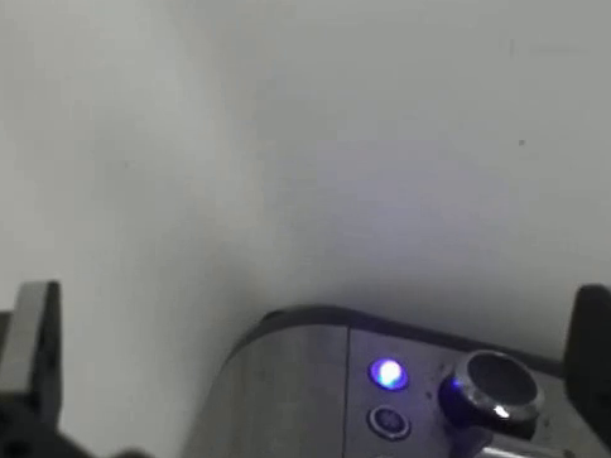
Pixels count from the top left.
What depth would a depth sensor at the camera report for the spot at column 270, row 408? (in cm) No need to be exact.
25cm
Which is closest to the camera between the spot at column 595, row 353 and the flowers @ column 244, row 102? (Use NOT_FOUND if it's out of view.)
NOT_FOUND
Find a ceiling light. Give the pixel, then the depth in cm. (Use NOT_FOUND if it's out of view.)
NOT_FOUND
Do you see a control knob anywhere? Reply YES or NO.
YES
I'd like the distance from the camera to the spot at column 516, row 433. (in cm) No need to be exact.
25cm
